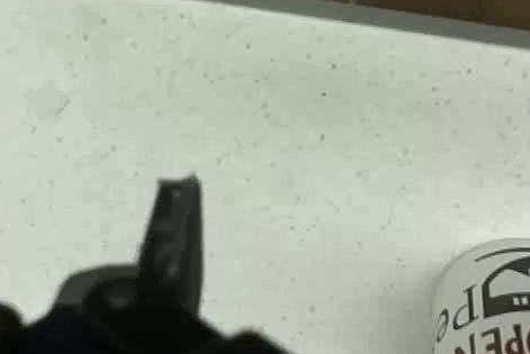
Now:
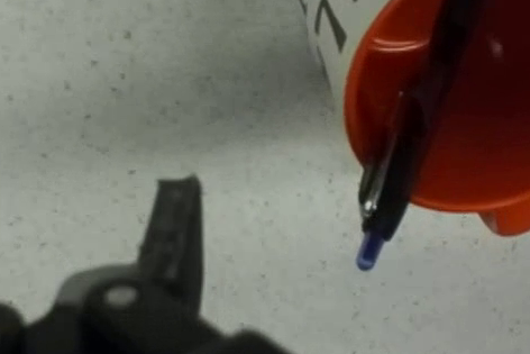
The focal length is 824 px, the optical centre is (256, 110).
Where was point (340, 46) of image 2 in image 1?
out of view
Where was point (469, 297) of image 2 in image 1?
out of view
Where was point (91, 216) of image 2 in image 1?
out of view
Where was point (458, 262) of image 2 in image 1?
out of view
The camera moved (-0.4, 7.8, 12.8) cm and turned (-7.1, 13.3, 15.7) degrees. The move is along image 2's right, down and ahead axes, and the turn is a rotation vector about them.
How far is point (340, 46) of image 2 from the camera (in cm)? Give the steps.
In image 1: out of view, so can't triangulate
Depth ≈ 21.4 cm
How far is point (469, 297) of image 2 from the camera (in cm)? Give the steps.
In image 1: out of view, so can't triangulate
Depth ≈ 39.1 cm
